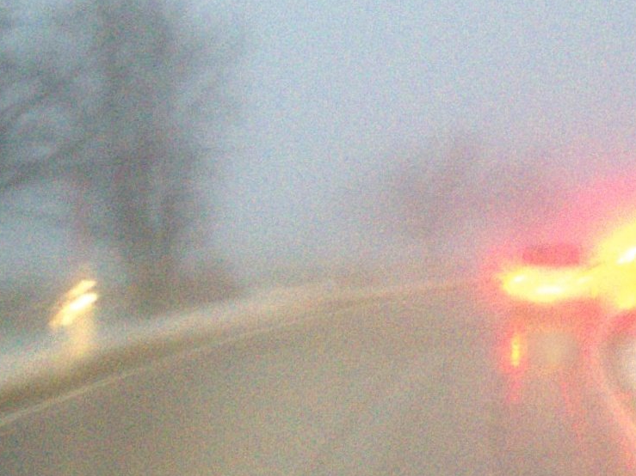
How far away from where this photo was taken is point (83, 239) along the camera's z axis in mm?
16189

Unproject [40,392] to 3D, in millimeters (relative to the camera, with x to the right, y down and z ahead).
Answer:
(-2559, 1366, 13137)

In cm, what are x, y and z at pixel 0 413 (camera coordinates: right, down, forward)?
(-259, 138, 1165)

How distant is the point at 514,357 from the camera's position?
26542mm

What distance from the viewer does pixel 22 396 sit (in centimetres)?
1270

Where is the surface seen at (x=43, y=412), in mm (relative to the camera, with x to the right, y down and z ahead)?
(-2244, 1371, 11630)

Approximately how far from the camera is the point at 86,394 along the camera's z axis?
42.3 feet

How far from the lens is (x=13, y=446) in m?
9.90

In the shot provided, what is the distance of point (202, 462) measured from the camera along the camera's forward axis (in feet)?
30.2

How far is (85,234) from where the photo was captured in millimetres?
16185

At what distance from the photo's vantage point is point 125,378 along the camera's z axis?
46.7 ft

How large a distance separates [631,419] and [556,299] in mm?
14631

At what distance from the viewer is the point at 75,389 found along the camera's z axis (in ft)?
43.3
